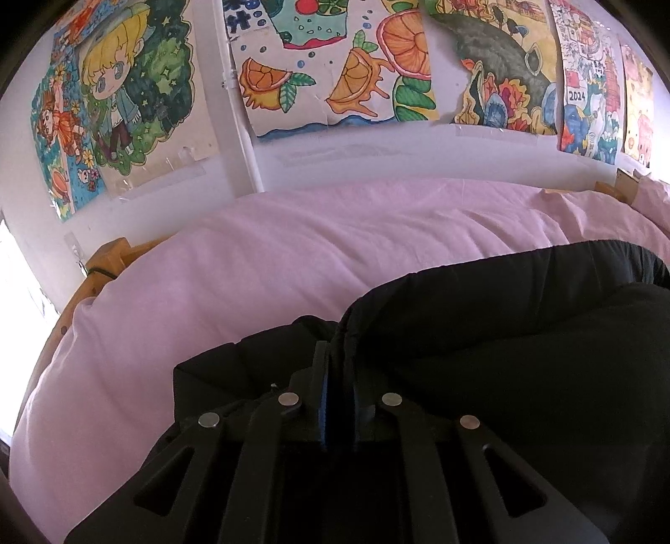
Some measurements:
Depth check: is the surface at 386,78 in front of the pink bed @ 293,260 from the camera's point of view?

no

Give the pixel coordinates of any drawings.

344,71

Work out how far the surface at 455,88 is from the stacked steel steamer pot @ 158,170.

I don't see any stacked steel steamer pot in this image.

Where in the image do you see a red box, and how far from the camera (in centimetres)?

I can't see the red box here.

